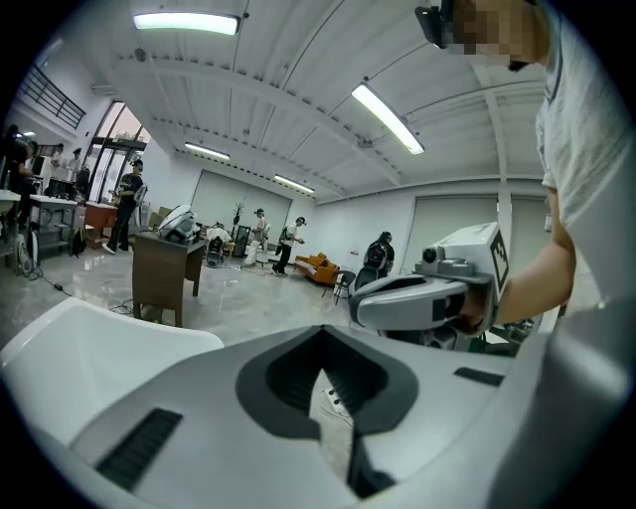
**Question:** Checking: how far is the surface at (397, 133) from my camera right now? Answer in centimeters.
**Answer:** 138.0 cm

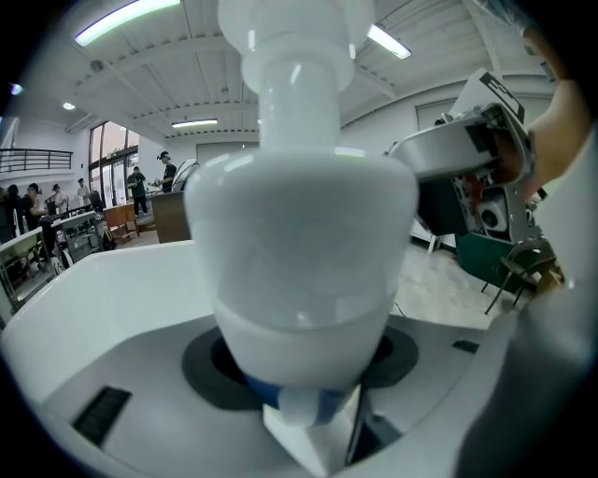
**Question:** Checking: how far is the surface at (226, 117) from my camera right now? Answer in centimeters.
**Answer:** 296.9 cm

